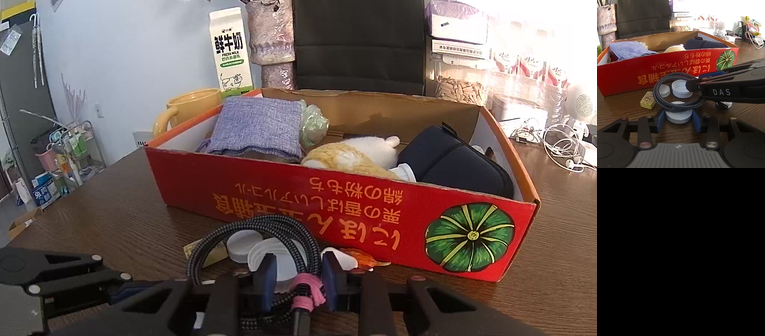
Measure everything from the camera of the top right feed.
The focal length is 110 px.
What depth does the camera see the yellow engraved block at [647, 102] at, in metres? The depth is 0.178 metres.
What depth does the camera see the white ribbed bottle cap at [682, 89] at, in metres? The depth is 0.188 metres.
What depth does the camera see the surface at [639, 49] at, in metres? The depth is 0.243 metres.
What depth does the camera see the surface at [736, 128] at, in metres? The depth is 0.074 metres.
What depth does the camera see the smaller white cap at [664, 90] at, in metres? The depth is 0.201 metres.
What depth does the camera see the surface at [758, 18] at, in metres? The depth is 0.723 metres.
